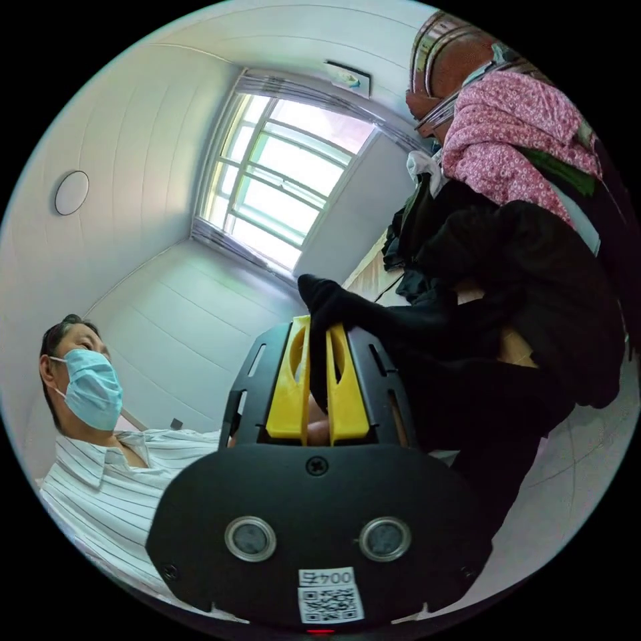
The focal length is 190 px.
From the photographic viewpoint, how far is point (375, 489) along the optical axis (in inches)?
1.51

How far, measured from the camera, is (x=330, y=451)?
0.049 m

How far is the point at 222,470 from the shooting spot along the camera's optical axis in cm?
4.2

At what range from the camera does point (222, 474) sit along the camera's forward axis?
1.62 inches

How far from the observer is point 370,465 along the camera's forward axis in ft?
0.146

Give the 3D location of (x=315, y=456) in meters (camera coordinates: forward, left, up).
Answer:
(0.048, 0.001, -0.039)

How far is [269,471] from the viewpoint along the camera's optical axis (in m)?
0.044

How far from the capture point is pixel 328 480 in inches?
1.64

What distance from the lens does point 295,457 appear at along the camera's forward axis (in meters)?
0.047

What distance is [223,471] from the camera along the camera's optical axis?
0.137 feet
